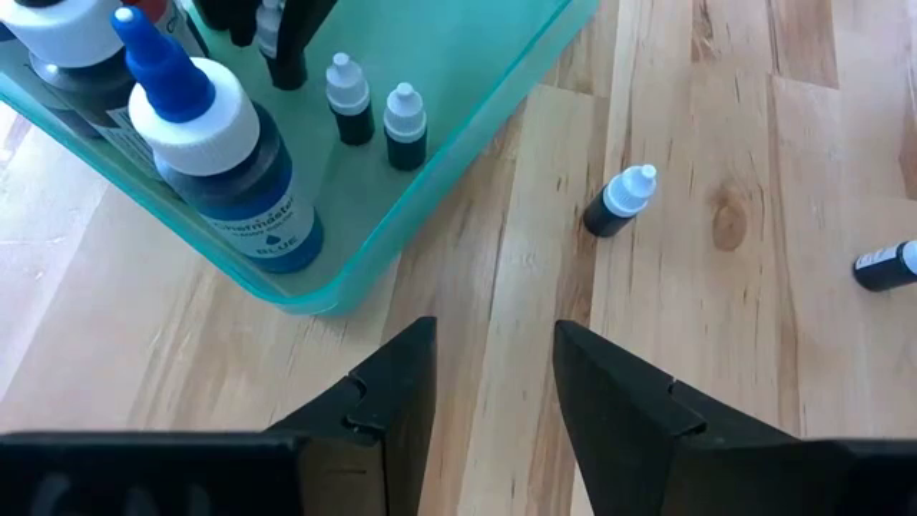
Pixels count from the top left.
How would the gripper need to translate, in its own coordinates, for its tips to touch the blue bottle at pixel (215, 158)?
Left: 7.6 cm, up: 3.9 cm, forward: 2.9 cm.
